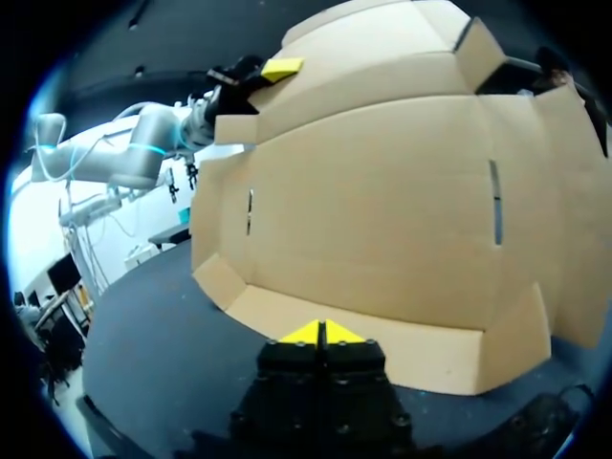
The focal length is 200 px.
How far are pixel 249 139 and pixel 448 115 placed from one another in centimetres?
18.6

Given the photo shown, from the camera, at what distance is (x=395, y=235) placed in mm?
113

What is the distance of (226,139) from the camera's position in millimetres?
174

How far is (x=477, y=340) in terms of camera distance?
7.7cm

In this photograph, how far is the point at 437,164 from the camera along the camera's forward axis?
90 mm

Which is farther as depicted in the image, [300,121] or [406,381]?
[300,121]

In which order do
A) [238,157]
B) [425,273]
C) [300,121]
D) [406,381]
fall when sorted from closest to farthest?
[406,381], [425,273], [300,121], [238,157]

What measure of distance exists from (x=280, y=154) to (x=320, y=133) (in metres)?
0.04

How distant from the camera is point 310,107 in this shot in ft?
0.45

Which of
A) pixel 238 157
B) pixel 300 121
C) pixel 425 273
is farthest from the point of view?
pixel 238 157

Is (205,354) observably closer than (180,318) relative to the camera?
Yes

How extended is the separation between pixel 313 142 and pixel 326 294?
0.12m

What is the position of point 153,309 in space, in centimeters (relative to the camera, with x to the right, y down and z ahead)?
(-21.3, 8.1, 18.1)

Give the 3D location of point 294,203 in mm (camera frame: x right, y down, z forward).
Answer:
(-21, -34, 157)

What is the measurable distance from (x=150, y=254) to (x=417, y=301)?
8.883 feet

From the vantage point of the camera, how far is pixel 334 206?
137mm

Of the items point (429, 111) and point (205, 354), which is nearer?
point (429, 111)

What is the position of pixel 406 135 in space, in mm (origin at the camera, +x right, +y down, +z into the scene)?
(52, -66, 98)

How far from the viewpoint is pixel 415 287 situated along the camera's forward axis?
0.11 metres

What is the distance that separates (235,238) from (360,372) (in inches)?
7.14

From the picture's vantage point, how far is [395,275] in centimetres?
11.5

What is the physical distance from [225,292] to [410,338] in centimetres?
17.0

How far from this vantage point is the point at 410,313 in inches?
4.33
